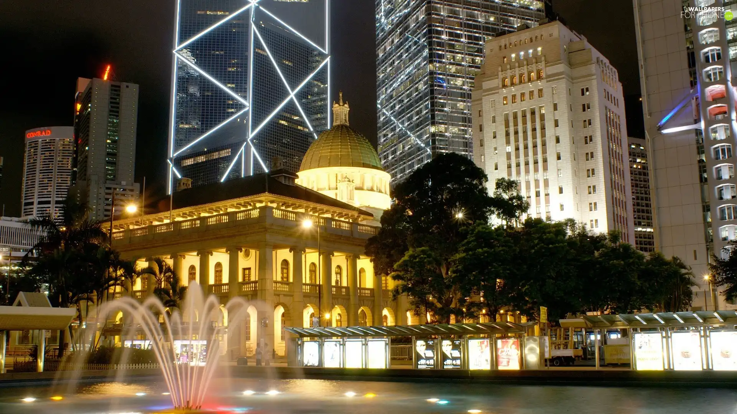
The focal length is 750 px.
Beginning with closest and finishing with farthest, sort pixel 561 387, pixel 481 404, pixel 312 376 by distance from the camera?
1. pixel 481 404
2. pixel 561 387
3. pixel 312 376

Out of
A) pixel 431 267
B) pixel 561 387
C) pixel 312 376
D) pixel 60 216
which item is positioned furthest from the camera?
pixel 60 216

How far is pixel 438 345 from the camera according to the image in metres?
35.4

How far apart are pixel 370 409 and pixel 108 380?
19836 mm

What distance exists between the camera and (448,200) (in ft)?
166

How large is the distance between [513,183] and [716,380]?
2826 cm

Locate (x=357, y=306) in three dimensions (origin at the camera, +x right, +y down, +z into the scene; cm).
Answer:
(-94, 825, 6178)

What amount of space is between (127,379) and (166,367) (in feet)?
13.7

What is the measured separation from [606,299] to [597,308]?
139cm

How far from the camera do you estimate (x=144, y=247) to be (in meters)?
63.1

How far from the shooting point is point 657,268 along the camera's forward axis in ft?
175

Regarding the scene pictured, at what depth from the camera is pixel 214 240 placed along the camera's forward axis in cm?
5759

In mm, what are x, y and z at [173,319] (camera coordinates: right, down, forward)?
(-13917, 8048, 53281)

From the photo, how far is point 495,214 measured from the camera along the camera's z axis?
53.3 meters

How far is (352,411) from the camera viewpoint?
2008 centimetres

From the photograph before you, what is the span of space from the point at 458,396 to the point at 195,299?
120 feet

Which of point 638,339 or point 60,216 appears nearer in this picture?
point 638,339

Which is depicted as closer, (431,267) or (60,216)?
(431,267)

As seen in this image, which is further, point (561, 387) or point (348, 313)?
point (348, 313)

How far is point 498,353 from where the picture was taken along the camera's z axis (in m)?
33.5

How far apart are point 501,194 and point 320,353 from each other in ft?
69.8

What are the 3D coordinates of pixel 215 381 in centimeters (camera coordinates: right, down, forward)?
(-711, 809, 3459)

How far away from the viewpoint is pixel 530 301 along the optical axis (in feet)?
151
